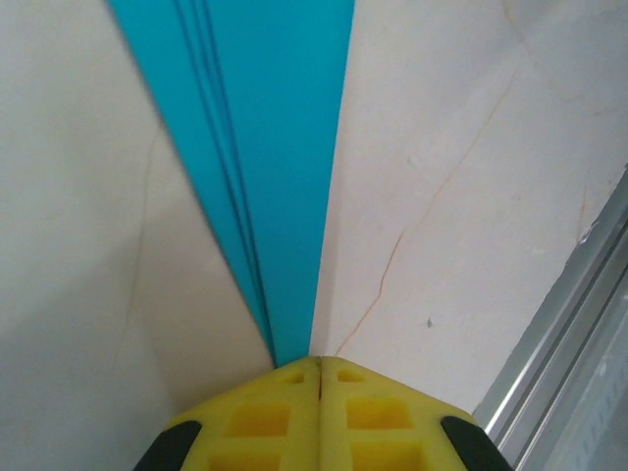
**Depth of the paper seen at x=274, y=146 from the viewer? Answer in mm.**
approx. 78 millimeters

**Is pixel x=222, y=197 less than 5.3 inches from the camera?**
yes

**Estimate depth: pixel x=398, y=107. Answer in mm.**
approx. 96 millimeters

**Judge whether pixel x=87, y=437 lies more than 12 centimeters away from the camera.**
no

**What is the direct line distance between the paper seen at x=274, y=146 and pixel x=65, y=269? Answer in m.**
approx. 0.043 meters

